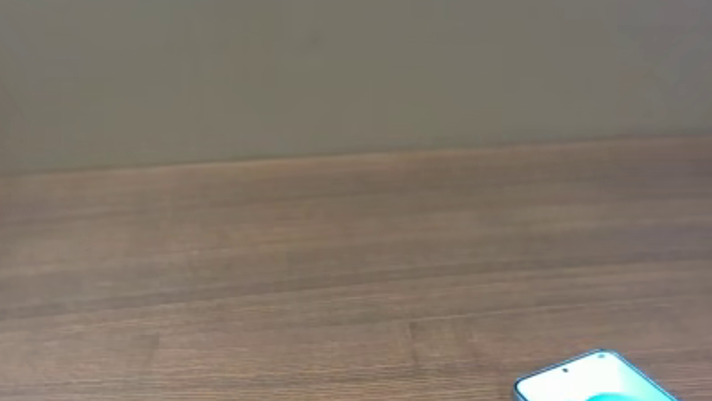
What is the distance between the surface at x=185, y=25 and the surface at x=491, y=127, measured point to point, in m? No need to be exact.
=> Measured point to point, the surface at x=185, y=25 and the surface at x=491, y=127 are 0.33 m apart.
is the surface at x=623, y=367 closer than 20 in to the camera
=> Yes.
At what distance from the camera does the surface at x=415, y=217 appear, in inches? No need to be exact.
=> The surface at x=415, y=217 has a depth from the camera of 20 in.
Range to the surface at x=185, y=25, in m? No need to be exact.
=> The camera sees the surface at x=185, y=25 at a depth of 0.55 m.
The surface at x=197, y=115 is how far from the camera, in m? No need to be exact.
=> The depth of the surface at x=197, y=115 is 0.59 m.
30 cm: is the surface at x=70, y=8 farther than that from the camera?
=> Yes.
